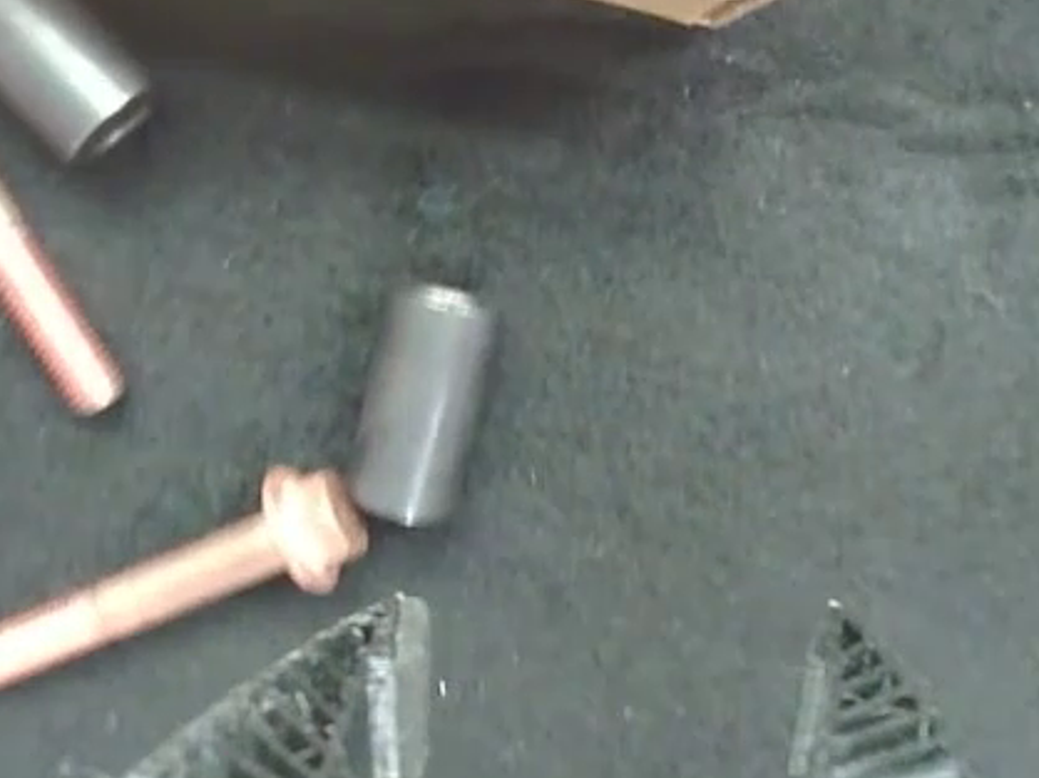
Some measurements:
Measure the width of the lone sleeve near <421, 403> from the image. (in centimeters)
1.8 cm
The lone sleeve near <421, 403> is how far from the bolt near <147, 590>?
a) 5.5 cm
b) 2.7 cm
a
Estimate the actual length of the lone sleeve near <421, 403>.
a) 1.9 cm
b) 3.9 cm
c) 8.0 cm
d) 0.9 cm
b
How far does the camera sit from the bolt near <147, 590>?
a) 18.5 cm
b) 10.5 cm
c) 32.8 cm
a
